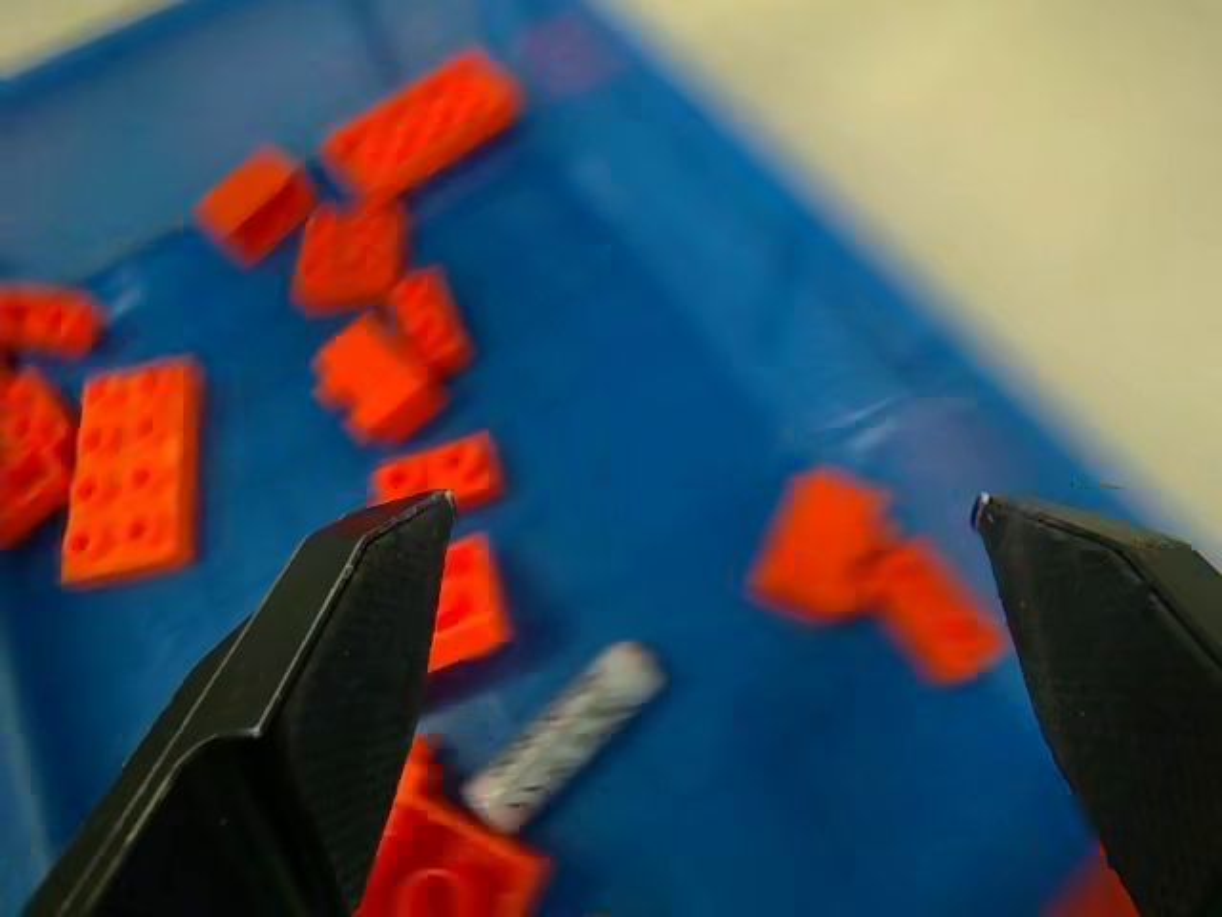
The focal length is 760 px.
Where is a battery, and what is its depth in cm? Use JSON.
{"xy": [564, 730], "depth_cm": 15.7}
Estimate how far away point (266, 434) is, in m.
0.210
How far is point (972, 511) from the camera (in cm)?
16.3
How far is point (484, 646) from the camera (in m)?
0.165
